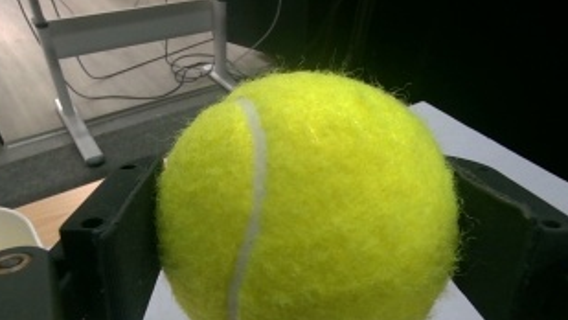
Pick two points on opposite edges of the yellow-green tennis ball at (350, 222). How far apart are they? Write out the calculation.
Real size ≈ 6.8 cm
Opposite edges: (159, 222), (456, 222)
Apparent size = 456 - 159 = 297 px
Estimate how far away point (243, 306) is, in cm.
8.2
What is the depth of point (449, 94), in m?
1.36
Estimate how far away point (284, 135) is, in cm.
7.7
